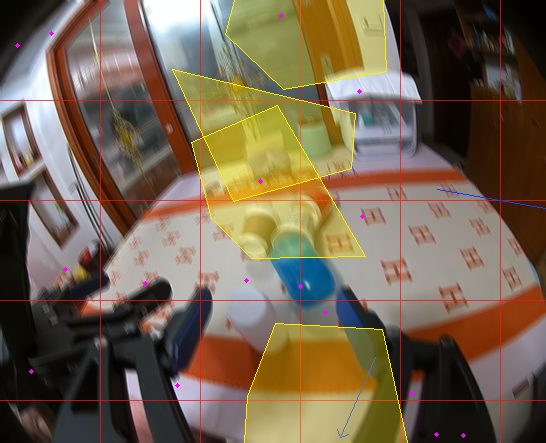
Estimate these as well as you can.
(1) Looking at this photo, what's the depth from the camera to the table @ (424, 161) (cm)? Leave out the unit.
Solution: 54
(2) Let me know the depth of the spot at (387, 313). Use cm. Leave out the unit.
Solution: 25
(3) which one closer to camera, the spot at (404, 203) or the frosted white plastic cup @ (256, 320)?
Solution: frosted white plastic cup @ (256, 320)
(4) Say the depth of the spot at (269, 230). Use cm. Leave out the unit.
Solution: 40
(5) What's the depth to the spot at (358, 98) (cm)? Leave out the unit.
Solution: 50
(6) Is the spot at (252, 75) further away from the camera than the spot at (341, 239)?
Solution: yep
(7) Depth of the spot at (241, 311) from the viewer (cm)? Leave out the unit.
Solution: 22
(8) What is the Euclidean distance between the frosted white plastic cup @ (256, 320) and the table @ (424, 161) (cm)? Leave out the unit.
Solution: 70
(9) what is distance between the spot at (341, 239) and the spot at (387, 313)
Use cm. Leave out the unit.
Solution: 17
